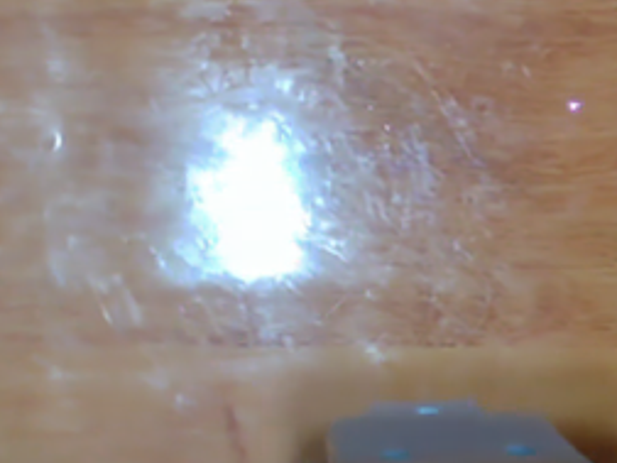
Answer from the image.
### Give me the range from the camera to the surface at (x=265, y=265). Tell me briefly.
Maybe 33.1 centimeters.

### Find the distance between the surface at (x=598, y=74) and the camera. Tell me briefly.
Roughly 33.7 centimeters.

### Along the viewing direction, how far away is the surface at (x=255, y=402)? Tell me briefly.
Looks like 32.9 centimeters.

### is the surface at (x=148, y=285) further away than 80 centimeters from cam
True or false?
False.

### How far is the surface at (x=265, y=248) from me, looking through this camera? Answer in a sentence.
It's about 33.2 centimeters away.

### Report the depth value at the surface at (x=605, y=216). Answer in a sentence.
I'd estimate 33.5 centimeters.

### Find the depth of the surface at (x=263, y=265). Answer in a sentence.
I'd say 33.1 centimeters.

